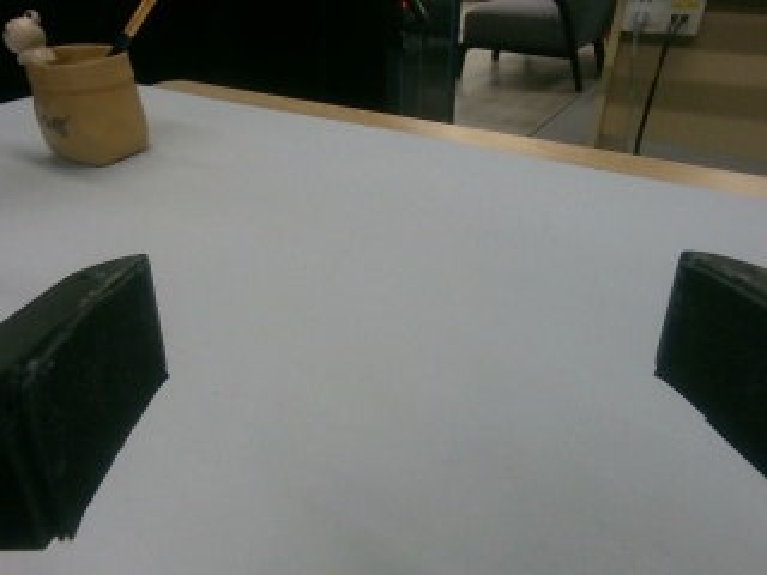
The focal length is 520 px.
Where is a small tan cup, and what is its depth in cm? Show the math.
Position in the image: (89, 113)
Endpoints: (71, 47), (104, 165)
Span in the image = sqrt((104 - 71)**2 + (165 - 47)**2) = 123 px
Actual span ~ 10.1 cm
Depth = focal length * actual span / span in the image = 520 * 10.1 / 123 = 42.7 cm
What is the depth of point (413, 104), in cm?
182.0
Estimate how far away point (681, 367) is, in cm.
7.9
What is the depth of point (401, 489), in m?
0.170
